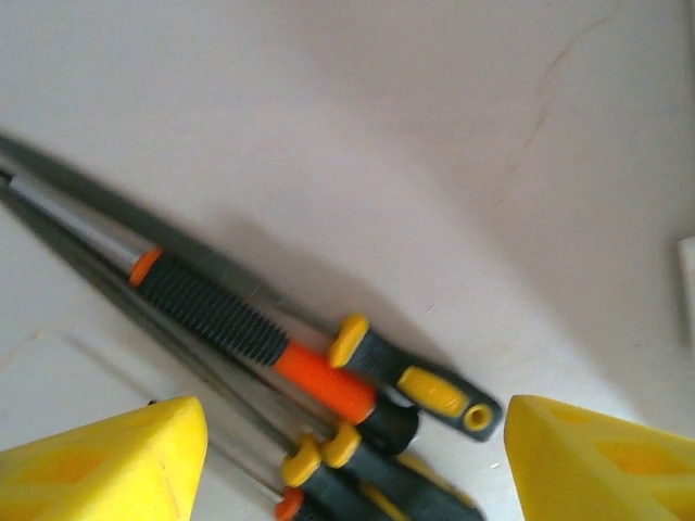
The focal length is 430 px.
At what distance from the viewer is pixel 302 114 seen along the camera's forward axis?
0.12 meters

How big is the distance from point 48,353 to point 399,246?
106mm

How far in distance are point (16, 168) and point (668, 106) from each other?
0.20 meters

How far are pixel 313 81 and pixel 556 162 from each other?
0.276ft

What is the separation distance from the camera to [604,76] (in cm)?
14.1

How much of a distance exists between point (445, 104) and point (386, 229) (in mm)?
43

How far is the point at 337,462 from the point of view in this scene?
123 mm

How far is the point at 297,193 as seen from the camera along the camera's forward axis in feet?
0.41

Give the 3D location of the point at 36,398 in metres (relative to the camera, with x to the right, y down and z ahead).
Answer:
(-0.088, 0.039, 0.119)

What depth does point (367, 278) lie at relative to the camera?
13.4 cm

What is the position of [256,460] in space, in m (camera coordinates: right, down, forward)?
(-0.028, 0.063, 0.132)

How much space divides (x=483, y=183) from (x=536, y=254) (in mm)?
31

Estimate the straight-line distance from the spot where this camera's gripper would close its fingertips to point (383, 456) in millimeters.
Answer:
43

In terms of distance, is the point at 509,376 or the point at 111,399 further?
the point at 509,376

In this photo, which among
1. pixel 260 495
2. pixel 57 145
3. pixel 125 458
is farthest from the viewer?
pixel 260 495

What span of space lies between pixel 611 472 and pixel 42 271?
0.14 metres

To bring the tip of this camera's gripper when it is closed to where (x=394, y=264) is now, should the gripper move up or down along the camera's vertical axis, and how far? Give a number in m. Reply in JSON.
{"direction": "up", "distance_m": 0.033}

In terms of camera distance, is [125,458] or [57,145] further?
[57,145]

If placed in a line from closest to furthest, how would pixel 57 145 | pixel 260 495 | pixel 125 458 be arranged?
1. pixel 125 458
2. pixel 57 145
3. pixel 260 495

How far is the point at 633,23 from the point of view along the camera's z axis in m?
0.14

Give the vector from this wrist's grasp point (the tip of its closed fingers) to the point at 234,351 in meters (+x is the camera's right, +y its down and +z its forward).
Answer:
(-0.034, -0.009, 0.029)

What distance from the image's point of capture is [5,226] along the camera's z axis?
113mm

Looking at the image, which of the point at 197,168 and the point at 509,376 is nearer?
the point at 197,168

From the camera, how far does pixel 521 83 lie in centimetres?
13.6

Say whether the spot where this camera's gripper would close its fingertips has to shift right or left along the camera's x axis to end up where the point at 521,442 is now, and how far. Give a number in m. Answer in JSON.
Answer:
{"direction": "right", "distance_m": 0.034}

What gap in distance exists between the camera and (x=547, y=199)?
0.14 meters

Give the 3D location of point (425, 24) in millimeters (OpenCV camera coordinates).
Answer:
(23, -71, 128)
